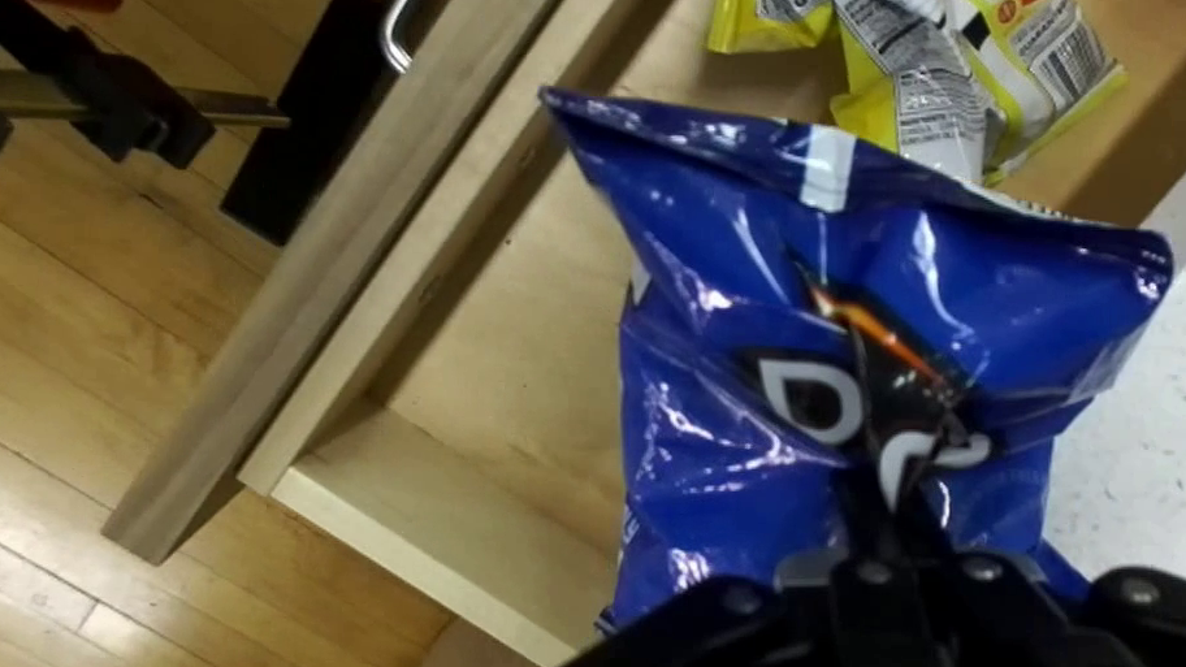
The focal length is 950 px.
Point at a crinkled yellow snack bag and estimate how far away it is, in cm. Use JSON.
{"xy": [771, 14], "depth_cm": 32.3}
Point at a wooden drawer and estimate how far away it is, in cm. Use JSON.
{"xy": [436, 447], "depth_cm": 39.8}
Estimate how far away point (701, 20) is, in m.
0.361
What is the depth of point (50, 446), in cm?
113.9
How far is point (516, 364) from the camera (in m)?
0.396
